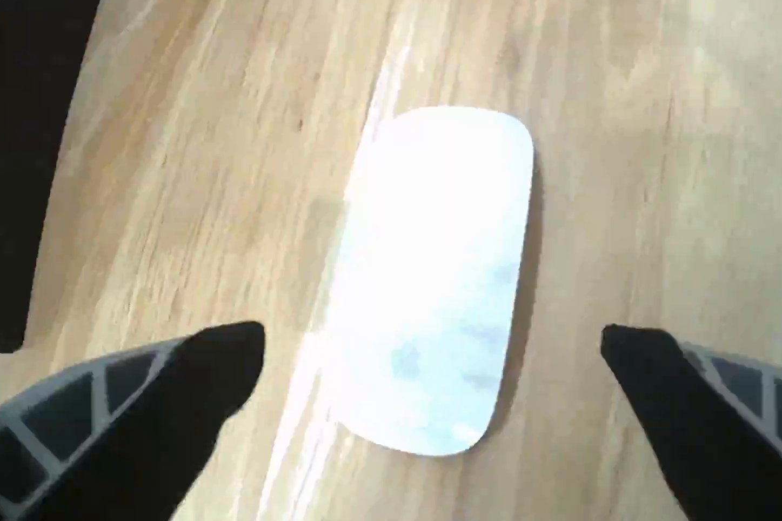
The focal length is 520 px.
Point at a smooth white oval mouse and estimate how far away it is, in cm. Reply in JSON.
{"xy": [419, 312], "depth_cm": 15.7}
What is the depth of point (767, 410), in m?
0.068
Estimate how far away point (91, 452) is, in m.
0.061
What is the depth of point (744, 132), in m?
0.163
